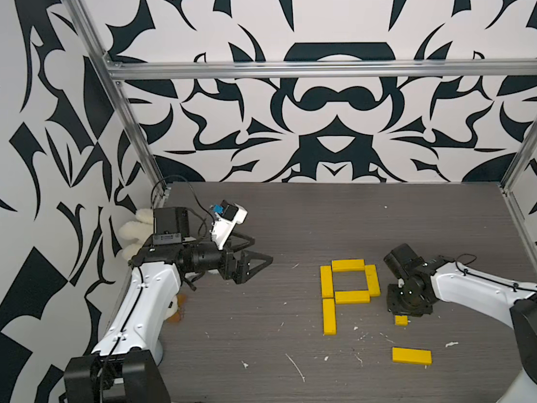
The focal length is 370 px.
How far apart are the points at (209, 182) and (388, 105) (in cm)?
64.2
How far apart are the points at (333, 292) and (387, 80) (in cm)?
58.9
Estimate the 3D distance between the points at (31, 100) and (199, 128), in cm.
44.5
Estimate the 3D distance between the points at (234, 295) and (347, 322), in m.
0.304
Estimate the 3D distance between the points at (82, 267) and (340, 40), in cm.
83.0
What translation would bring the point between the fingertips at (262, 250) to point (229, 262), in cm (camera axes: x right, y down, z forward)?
-5.1, 1.8, -8.6
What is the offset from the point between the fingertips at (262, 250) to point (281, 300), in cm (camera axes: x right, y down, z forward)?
2.3, 14.5, 16.5
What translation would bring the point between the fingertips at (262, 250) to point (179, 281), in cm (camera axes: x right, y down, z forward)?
-10.7, 3.6, -19.4
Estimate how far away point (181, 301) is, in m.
0.951
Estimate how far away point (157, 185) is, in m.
1.245
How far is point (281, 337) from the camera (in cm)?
90.7
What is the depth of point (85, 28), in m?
0.847
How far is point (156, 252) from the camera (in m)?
0.608
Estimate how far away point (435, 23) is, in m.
0.882
